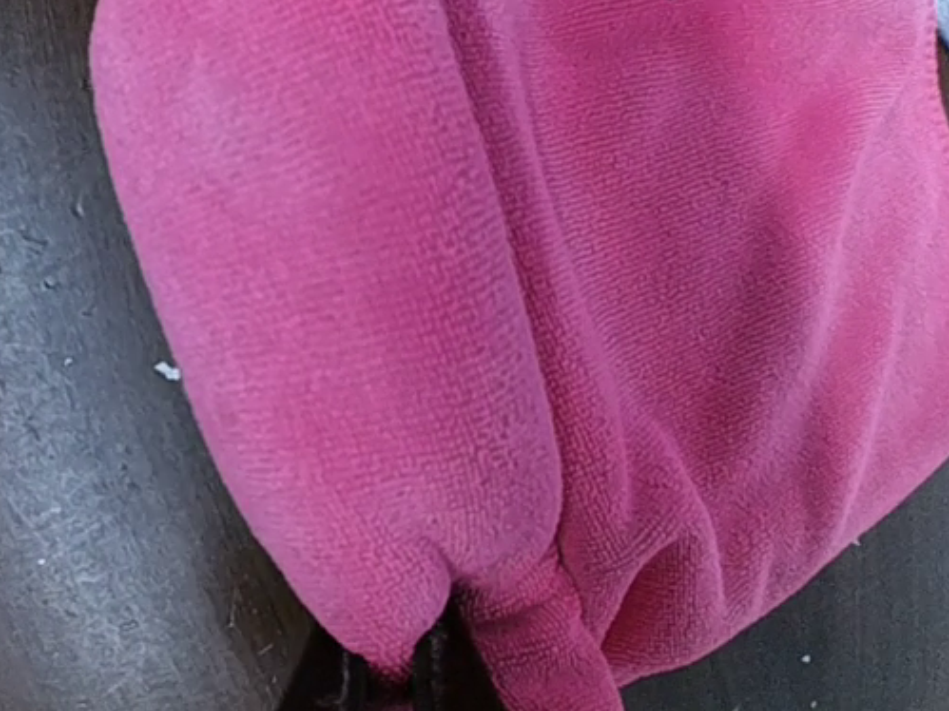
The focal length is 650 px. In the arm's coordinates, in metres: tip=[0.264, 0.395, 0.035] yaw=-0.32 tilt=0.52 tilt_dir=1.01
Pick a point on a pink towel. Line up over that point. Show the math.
Pink towel: pixel (563, 269)
Going straight down, the gripper lands at: (374, 563)
Offset right in the image ~ 0.030 m
Offset up in the image ~ 0.054 m
Image right, in the arm's axes = (cos(yaw), sin(yaw)) = (cos(-0.32), sin(-0.32)) = (0.949, -0.315)
Image up, in the arm's axes = (-sin(yaw), cos(yaw)) = (0.315, 0.949)
Move = offset right * image right + offset up * image up = 0.030 * (0.949, -0.315) + 0.054 * (0.315, 0.949) = (0.045, 0.042) m
Goal = tip + move = (0.264, 0.395) + (0.045, 0.042) = (0.309, 0.437) m
Distance to move = sqrt(0.045**2 + 0.042**2) = 0.062 m
Lined up before the move (within 0.02 m)? 0.062 >= 0.02, so no
